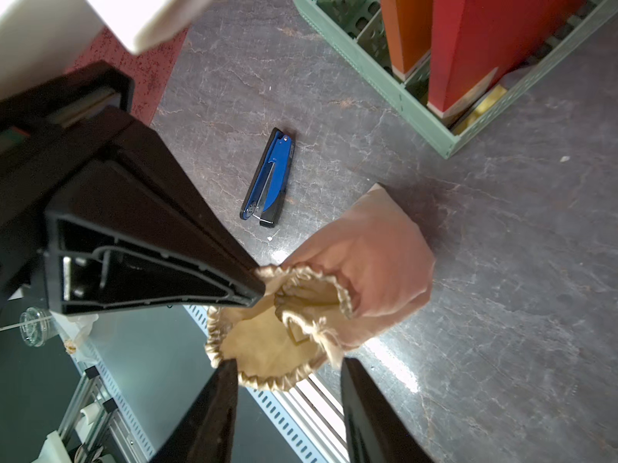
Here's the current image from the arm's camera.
| the blue stapler near (265, 195) left-right relation to gripper | Left |
| the green slotted crate near (358, 37) left-right relation to gripper | Right |
| TCP approach distance the blue stapler near (265, 195) | 35.7cm |
| approach-axis distance from the fingertips to the green slotted crate near (358, 37) | 30.4cm |
